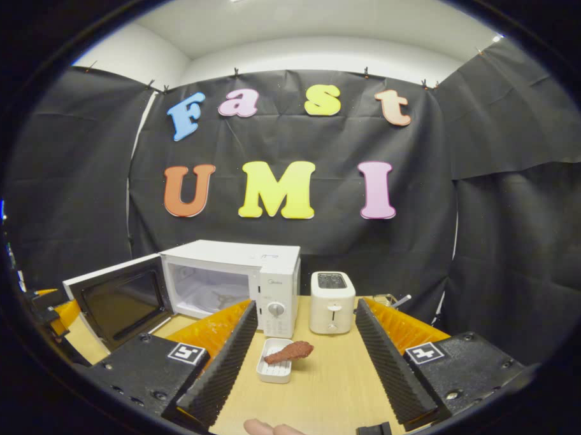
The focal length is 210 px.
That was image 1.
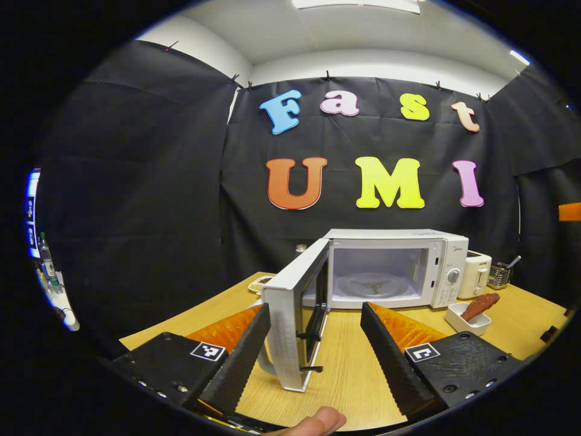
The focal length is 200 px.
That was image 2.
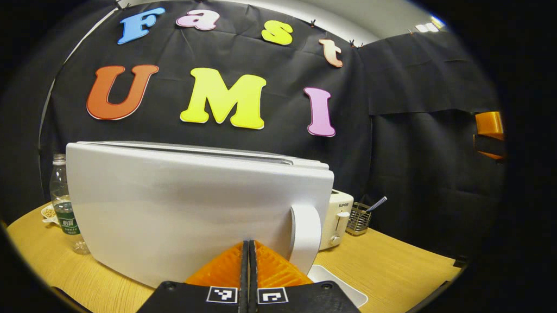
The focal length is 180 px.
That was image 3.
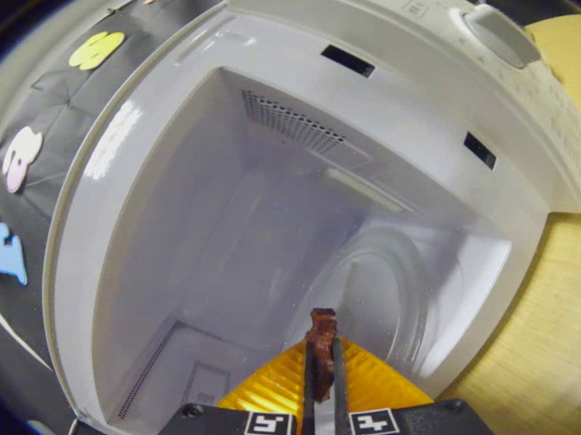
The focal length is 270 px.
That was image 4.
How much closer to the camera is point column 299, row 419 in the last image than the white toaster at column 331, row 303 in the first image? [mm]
441 millimeters

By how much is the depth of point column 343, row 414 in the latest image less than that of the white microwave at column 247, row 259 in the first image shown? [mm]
510 millimeters

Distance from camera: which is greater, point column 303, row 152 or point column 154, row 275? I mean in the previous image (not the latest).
point column 303, row 152

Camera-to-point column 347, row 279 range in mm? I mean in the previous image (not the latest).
240 millimeters

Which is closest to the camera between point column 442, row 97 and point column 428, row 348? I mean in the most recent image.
point column 442, row 97

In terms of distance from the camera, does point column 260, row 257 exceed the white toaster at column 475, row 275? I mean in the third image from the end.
yes

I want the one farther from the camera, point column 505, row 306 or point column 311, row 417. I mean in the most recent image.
point column 505, row 306

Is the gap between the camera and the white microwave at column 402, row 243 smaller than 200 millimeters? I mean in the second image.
no

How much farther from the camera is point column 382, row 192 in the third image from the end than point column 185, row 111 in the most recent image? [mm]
721 millimeters

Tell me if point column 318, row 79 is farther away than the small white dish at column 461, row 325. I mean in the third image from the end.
yes

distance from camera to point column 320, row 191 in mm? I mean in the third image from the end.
884 millimeters

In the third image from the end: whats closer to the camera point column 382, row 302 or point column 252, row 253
point column 382, row 302

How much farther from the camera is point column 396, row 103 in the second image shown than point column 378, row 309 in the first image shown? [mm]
665 millimeters

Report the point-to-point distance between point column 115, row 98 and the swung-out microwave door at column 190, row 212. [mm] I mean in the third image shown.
687 millimeters

